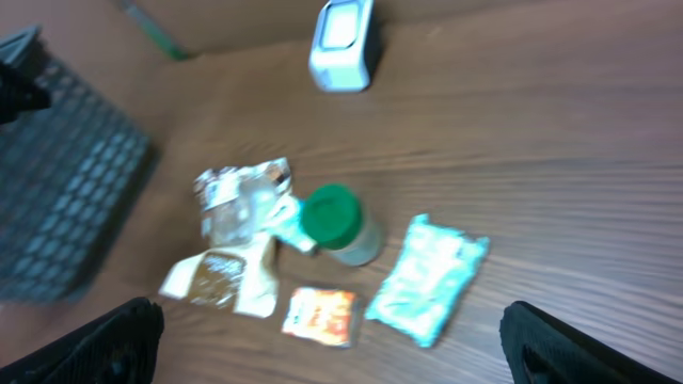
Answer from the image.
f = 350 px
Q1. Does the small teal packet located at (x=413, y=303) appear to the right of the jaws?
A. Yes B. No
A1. A

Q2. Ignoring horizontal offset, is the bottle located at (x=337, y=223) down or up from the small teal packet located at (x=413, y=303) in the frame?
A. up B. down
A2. A

